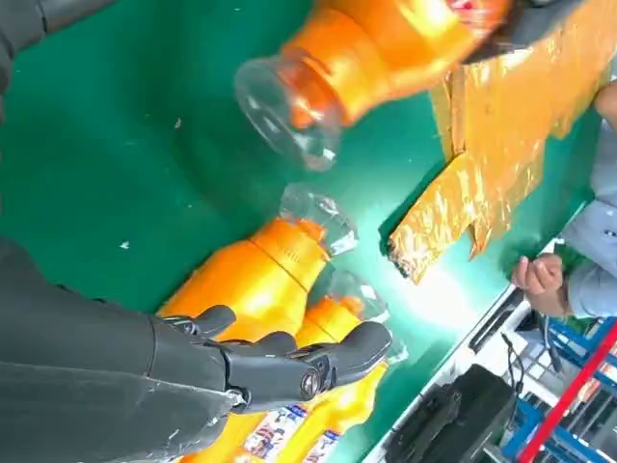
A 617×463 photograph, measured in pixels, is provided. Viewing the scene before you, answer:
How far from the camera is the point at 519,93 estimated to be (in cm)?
49.7

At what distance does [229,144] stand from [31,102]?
0.114m

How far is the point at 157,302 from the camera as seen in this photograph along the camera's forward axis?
0.941 feet

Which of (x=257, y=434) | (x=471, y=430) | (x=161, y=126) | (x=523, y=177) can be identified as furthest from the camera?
(x=471, y=430)

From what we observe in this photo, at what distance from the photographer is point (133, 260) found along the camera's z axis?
25.9 centimetres

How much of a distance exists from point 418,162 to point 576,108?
1.249 ft

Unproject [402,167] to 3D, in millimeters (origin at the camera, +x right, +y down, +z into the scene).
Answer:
(91, -63, 414)

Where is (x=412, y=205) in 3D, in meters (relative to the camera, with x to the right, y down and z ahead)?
(0.112, -0.028, 0.461)

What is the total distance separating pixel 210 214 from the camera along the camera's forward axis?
28.4 cm

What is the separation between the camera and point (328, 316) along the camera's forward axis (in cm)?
36.8

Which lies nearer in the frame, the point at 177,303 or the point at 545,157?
the point at 177,303

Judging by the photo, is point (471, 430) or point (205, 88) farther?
point (471, 430)

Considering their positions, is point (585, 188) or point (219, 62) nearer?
point (219, 62)

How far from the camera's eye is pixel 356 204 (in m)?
0.391

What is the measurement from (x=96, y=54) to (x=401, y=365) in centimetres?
61.4

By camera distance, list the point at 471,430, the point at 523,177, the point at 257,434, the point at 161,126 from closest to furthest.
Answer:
the point at 161,126, the point at 257,434, the point at 523,177, the point at 471,430

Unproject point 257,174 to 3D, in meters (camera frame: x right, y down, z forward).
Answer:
(-0.036, -0.041, 0.295)

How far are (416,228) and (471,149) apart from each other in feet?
0.360

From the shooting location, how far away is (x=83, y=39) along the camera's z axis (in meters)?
0.187

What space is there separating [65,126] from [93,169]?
26 millimetres

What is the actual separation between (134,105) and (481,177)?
0.442m

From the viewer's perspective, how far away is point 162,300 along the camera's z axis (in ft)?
0.948

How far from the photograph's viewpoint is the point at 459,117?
1.431 ft
